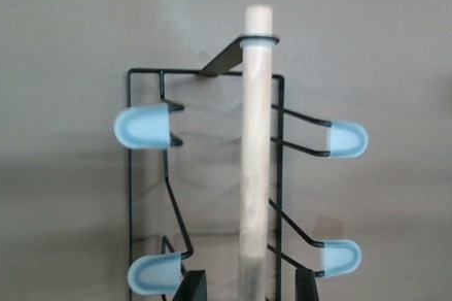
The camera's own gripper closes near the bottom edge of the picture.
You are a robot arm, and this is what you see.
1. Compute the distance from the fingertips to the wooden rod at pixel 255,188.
The fingertips are 4.5 centimeters from the wooden rod at pixel 255,188.
